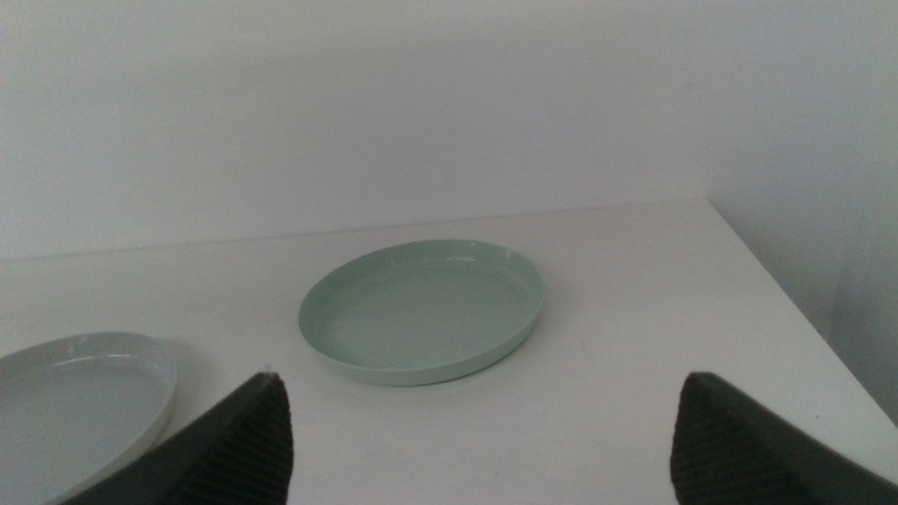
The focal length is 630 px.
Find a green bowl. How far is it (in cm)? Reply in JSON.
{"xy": [423, 309], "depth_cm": 48.9}
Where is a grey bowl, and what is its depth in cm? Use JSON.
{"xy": [70, 393], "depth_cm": 44.4}
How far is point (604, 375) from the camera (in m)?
0.397
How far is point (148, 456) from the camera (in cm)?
8.6
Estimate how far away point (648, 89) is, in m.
0.576
